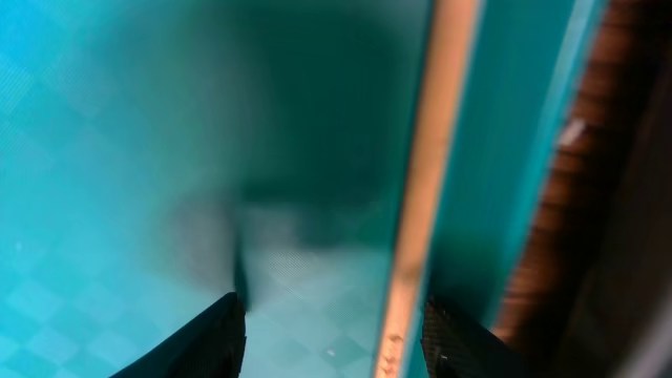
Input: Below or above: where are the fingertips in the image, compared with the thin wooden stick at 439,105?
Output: below
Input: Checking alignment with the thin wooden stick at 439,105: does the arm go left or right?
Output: right
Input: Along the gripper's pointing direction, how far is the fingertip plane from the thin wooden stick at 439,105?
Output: 0.5 centimeters
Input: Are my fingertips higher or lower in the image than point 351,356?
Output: higher
